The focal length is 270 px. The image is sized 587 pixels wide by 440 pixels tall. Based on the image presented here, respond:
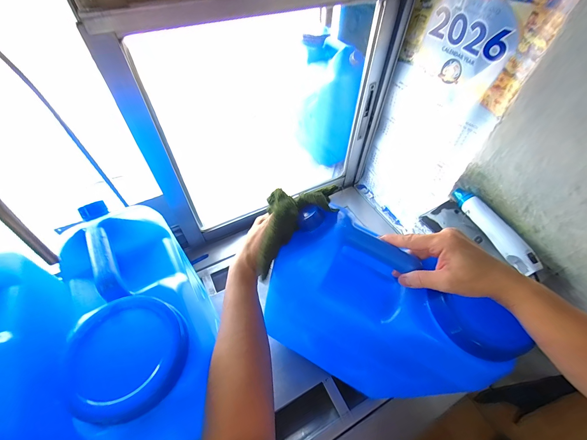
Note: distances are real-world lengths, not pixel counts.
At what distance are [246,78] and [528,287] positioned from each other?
1.174m

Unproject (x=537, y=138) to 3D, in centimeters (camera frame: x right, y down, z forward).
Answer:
(43.7, -14.6, 48.4)

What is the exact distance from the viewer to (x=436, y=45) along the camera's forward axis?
0.637 metres

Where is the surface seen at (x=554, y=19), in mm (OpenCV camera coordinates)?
(422, -324, 436)

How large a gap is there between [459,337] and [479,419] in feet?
4.270

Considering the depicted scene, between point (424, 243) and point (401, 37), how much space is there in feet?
2.052

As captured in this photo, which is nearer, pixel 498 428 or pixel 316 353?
pixel 316 353

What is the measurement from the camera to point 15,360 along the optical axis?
0.338m

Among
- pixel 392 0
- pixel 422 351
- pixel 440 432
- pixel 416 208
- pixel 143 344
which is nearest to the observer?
pixel 143 344

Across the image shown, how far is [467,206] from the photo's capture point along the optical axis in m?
0.617

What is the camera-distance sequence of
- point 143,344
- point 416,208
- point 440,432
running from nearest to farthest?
point 143,344 → point 416,208 → point 440,432

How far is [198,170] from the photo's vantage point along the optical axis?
1114 mm

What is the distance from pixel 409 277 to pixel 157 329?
30.0 cm

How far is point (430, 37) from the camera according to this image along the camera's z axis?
0.642 metres

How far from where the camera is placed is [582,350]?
263mm

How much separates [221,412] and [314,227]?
0.236m

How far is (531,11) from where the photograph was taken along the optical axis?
0.457 m

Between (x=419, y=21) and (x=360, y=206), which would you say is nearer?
(x=419, y=21)

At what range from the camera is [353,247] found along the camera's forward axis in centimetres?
35.4

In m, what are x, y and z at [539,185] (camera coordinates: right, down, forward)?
(0.469, -0.066, 0.514)

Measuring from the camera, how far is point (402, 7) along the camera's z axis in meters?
0.638

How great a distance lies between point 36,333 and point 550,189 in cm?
87.4

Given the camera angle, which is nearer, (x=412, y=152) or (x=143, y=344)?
(x=143, y=344)
